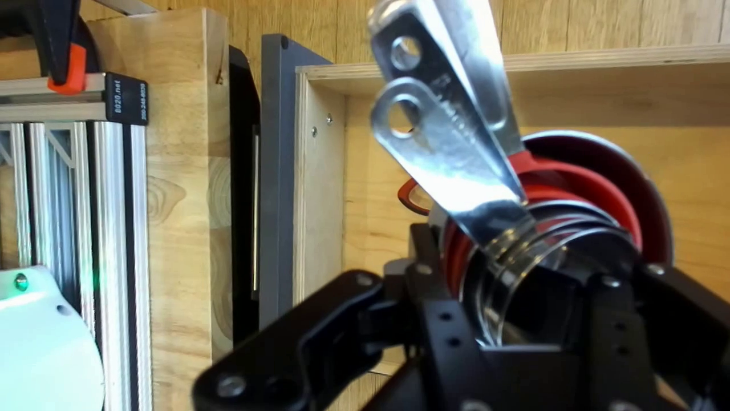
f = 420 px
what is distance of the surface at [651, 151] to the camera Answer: 35.5 cm.
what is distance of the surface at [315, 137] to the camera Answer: 39.7 cm.
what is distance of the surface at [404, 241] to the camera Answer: 44.5 cm.
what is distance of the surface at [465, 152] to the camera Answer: 12.6 cm.
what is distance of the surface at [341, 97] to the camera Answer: 44.1 cm.
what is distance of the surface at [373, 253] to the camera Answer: 45.7 cm.
